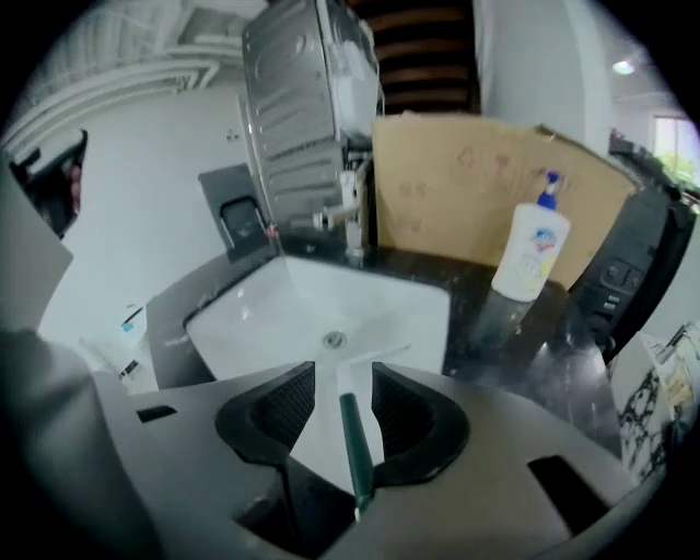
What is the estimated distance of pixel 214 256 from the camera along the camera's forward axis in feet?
5.394

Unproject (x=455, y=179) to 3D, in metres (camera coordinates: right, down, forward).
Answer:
(0.184, -0.173, 0.234)

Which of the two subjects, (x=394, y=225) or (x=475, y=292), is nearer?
(x=475, y=292)

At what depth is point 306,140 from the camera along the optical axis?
563 millimetres

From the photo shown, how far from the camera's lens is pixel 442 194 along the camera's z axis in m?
0.265

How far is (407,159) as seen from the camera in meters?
0.258

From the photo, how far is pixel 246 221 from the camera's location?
181.6 cm

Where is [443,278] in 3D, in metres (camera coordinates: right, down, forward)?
(0.175, -0.001, 0.285)

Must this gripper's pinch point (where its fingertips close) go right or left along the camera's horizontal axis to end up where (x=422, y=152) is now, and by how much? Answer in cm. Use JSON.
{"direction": "right", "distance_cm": 13.5}

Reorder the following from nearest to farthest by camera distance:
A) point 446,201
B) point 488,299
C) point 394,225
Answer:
point 488,299 → point 446,201 → point 394,225

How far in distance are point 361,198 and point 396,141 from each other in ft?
0.432

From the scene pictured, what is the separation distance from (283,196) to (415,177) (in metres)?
0.723

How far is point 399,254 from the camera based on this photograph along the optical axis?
1.240 feet

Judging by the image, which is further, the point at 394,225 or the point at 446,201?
the point at 394,225

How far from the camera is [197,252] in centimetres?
145.8

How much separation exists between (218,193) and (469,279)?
226.9 cm

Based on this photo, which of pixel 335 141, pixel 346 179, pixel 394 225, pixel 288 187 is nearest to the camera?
pixel 346 179

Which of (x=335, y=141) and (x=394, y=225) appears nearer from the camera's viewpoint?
(x=394, y=225)

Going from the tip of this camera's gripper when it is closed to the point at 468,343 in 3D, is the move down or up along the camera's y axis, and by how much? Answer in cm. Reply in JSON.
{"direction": "down", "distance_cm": 3.2}

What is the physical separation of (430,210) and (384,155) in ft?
0.464

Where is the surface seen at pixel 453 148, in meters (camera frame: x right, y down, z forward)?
(0.168, -0.213, 0.201)

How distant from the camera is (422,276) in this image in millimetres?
301

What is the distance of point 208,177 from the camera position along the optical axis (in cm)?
129.3

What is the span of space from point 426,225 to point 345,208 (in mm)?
174

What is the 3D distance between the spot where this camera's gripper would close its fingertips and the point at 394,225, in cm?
33.6

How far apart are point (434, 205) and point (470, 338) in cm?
24.6

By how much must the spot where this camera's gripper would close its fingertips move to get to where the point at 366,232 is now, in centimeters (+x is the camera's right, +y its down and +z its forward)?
(4.9, -16.8, 29.1)
